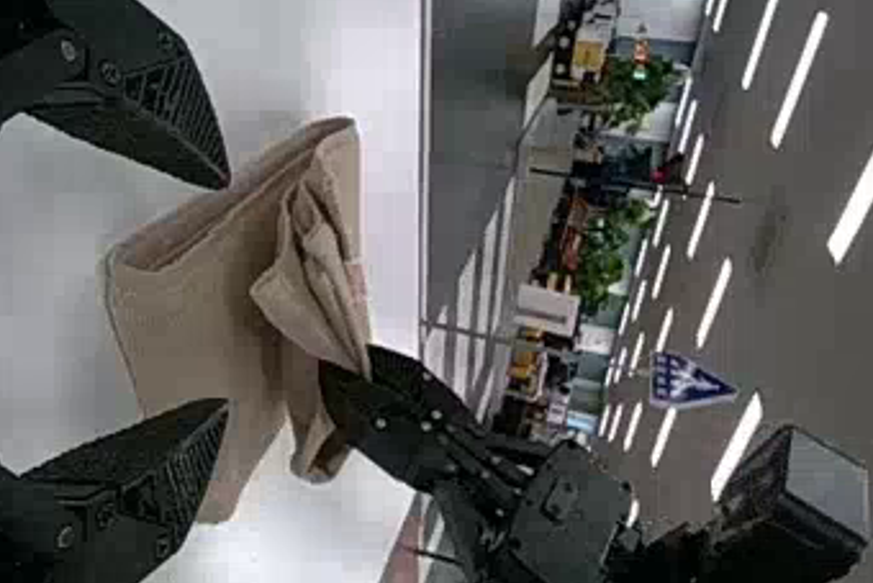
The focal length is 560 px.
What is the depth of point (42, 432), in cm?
22.9
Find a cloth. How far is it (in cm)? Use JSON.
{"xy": [234, 286], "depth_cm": 29.2}
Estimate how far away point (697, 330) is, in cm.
739.3
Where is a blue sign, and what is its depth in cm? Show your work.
Location: (684, 389)
Opposite edges: (653, 380), (720, 380)
Span in the image = 720 - 653 = 67 px
Physical span ≈ 41.4 cm
Distance from the camera = focal length * physical span / span in the image = 560 * 41.4 / 67 = 346.0 cm
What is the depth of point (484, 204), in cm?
512.3
